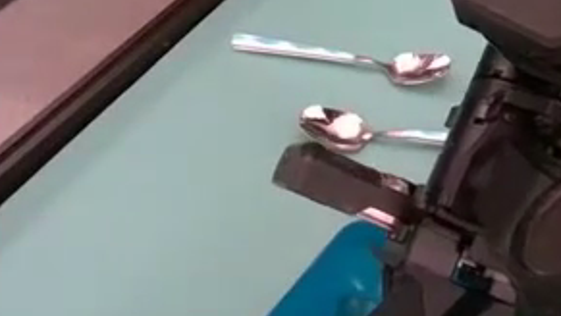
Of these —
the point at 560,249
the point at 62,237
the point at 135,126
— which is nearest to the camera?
the point at 560,249

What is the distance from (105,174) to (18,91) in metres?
1.600

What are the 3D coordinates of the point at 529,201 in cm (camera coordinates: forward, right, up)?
(22.4, 9.4, -1.6)

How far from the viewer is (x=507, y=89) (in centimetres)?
24.1

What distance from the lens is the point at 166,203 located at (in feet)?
1.437

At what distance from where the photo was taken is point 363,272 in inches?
14.59

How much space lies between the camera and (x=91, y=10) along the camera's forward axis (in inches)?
85.23

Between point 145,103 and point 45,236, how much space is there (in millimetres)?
126

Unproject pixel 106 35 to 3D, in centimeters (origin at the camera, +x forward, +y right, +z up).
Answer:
(208.1, -51.3, 37.1)

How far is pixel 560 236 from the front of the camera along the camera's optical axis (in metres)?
0.200

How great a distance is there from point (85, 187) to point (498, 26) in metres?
0.327

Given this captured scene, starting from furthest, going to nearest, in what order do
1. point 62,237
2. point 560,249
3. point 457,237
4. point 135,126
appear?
point 135,126, point 62,237, point 457,237, point 560,249

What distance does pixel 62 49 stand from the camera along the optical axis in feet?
6.709

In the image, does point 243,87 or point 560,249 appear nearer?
point 560,249

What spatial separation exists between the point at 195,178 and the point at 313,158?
226 mm

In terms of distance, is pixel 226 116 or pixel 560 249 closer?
pixel 560 249

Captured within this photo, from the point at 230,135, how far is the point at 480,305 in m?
0.267

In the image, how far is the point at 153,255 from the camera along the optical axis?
412 millimetres

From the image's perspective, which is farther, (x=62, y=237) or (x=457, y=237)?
(x=62, y=237)

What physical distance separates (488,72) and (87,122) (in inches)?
12.77

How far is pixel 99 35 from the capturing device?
2.083 metres

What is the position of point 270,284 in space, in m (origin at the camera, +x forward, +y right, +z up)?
(0.393, -0.005, -0.079)

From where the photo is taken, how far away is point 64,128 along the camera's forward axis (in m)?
0.475
